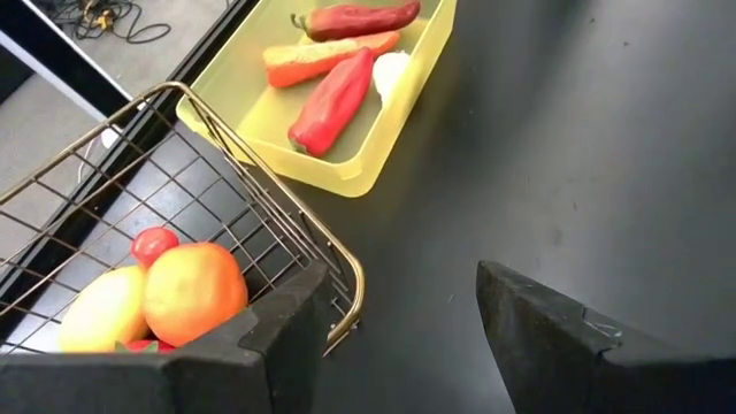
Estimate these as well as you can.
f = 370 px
(1) What's the remaining forward stroke to the orange fruit at pixel column 196, row 297? Roughly is fine.
Solution: 5 inches
(2) What's the remaining forward stroke to the red fruit at pixel column 156, row 239? Roughly is fine.
Solution: 7 inches
(3) I need to point straight at the orange fruit at pixel column 196, row 297. How much left/right, how much up/down? Roughly is fine.
Solution: left 5 inches, then down 3 inches
(4) In image terms, is the red fruit at pixel column 156, row 239 left of the end effector? Return a boolean.
Solution: true
